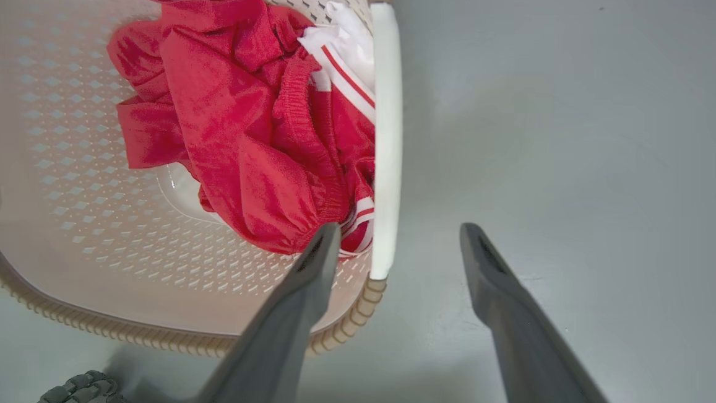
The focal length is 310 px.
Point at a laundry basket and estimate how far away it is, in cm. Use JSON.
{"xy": [127, 267], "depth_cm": 25.7}
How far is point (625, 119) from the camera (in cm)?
28.0
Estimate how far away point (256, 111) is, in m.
0.26
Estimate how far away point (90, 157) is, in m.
0.28
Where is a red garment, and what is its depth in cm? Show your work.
Pixel: (229, 114)
Edges: (201, 183), (304, 16)
Apparent size = sqrt((304 - 201)^2 + (183 - 16)^2) = 196 px
True size ≈ 17.3 cm
Depth = focal length * true size / apparent size = 310 * 17.3 / 196 = 27.4 cm
